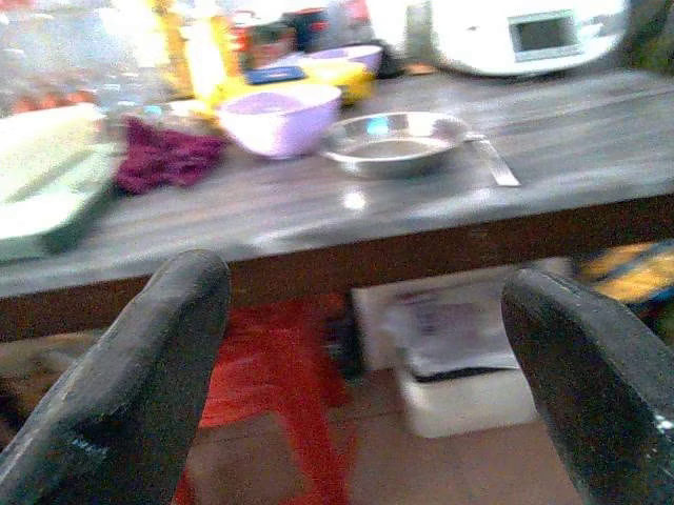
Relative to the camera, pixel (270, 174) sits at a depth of 19 inches.
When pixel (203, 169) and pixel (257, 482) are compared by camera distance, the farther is pixel (257, 482).
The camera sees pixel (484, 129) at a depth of 20 inches.
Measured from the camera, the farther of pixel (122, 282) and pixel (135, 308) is pixel (122, 282).
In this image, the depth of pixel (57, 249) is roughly 16 inches.
